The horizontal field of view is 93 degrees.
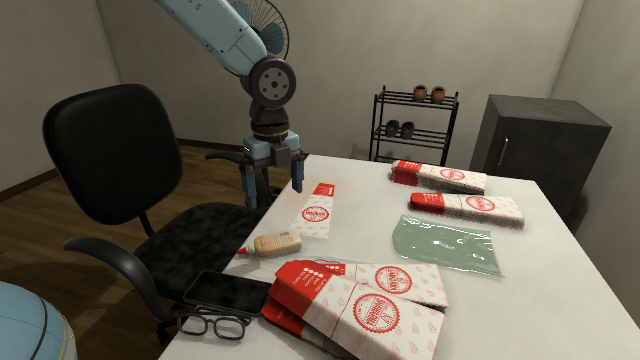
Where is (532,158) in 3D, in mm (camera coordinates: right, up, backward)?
(1002, 101, -1438)

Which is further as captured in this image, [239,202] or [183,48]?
[183,48]

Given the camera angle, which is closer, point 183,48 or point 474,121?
point 474,121

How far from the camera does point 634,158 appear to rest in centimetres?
127.4

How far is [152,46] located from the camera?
2.71 m

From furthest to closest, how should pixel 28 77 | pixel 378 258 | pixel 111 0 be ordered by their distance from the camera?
pixel 111 0 → pixel 28 77 → pixel 378 258

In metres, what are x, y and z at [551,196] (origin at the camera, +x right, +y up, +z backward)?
(1.128, -0.080, -1.486)

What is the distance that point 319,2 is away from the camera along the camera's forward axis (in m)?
2.19

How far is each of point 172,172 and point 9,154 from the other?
1917 millimetres

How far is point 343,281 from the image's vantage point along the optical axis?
1.790 ft

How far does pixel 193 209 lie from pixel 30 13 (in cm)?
223.4

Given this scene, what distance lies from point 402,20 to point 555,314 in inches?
80.97

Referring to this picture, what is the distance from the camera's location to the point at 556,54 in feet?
6.48

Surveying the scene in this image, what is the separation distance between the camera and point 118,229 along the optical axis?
1.92m

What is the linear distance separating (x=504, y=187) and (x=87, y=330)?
1.75 meters

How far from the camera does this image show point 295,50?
2.40 m

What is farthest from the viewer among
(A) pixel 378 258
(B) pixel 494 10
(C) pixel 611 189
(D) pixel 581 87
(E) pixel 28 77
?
(E) pixel 28 77

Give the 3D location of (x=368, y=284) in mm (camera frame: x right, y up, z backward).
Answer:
(96, -207, -605)

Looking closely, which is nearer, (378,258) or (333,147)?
(378,258)

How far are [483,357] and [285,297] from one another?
1.119 ft

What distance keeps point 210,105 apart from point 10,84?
4.430ft

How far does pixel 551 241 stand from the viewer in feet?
2.48

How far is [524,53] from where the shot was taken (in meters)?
2.02
